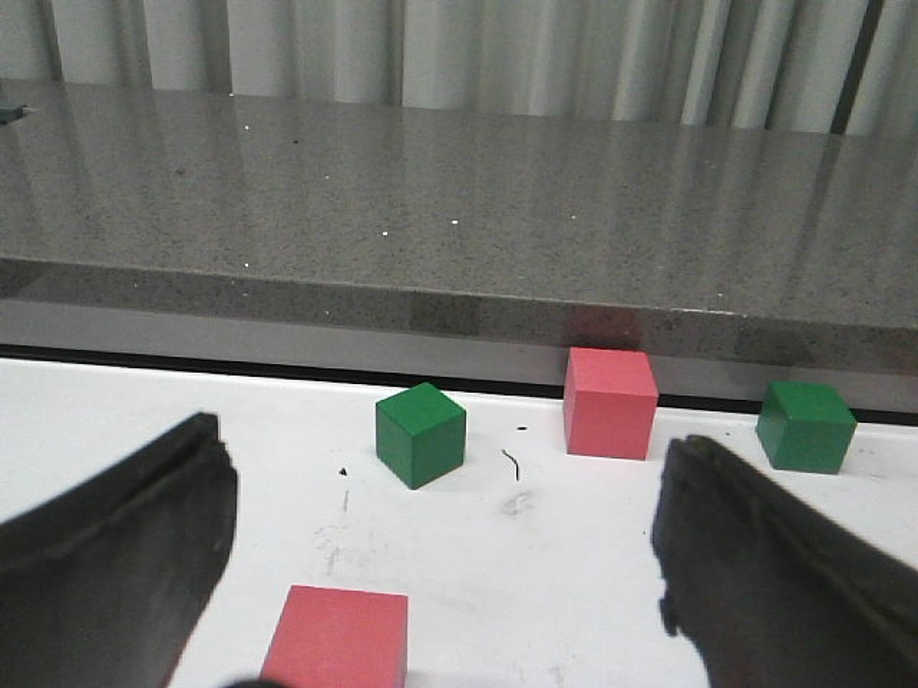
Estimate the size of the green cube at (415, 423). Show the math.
Real span ≈ 6.6 cm
Edges: (400, 392), (442, 474)
Span in the image = √((442 - 400)² + (474 - 392)²) = 92 px
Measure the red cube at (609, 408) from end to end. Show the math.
Real span ≈ 8.3 cm
Edges: (606, 457), (614, 349)
Span in the image = √((614 - 606)² + (457 - 349)²) = 108 px
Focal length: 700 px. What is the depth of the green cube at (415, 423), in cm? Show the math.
Distance from the camera = focal length · real span / span in the image = 700 · 6.6 / 92 = 50.2 cm
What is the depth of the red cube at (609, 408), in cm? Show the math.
Distance from the camera = focal length · real span / span in the image = 700 · 8.3 / 108 = 53.8 cm
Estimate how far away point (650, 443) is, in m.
0.552
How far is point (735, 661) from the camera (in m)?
0.093
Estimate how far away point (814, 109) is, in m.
1.104
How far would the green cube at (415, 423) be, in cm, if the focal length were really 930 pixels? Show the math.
Distance from the camera = focal length · real span / span in the image = 930 · 6.6 / 92 = 66.7 cm
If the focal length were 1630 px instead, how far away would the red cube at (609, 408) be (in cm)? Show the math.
Distance from the camera = focal length · real span / span in the image = 1630 · 8.3 / 108 = 125.3 cm
